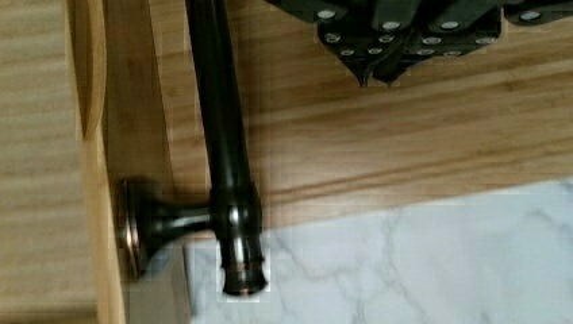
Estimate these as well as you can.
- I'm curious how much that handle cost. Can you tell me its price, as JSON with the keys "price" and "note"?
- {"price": null, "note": "The photo doesn't show what the handle cost, so I can't tell."}
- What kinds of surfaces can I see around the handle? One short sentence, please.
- There are wood-grained surfaces and a pale, marble-look surface with grey veins.
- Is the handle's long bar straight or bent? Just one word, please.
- Straight
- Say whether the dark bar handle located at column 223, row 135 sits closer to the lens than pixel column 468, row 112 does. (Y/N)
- Y
